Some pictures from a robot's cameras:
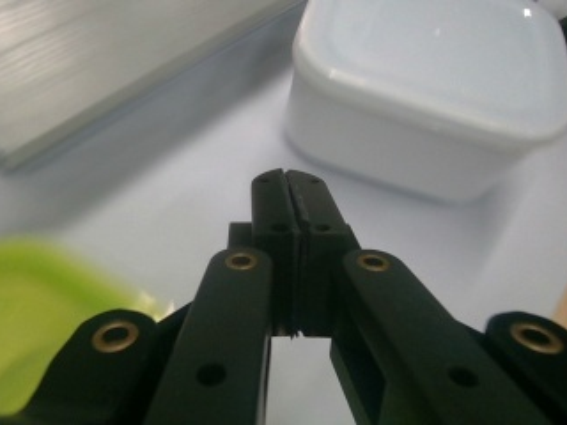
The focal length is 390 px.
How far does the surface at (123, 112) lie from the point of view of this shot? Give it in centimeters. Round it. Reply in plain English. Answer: Depth: 21 centimeters.
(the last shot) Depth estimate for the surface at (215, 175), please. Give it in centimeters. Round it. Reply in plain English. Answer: 20 centimeters, roughly.
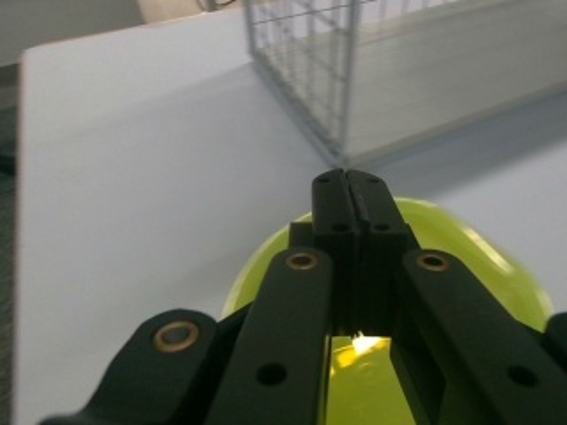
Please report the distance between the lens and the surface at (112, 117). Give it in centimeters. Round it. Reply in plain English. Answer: Looks like 30 centimeters.
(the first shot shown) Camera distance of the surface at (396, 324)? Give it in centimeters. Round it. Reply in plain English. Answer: It's 6 centimeters away.
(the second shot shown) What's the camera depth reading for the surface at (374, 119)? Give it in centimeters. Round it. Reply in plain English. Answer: I'd estimate 26 centimeters.
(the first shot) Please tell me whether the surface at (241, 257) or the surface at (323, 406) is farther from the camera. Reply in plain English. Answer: The surface at (323, 406), I'd say.
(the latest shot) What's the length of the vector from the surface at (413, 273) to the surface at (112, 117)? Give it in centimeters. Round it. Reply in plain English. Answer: 29 centimeters or so.
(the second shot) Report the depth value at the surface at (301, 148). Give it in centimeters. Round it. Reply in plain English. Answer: I'd estimate 27 centimeters.
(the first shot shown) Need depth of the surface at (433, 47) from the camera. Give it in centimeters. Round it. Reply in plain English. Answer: It's roughly 18 centimeters from the lens.
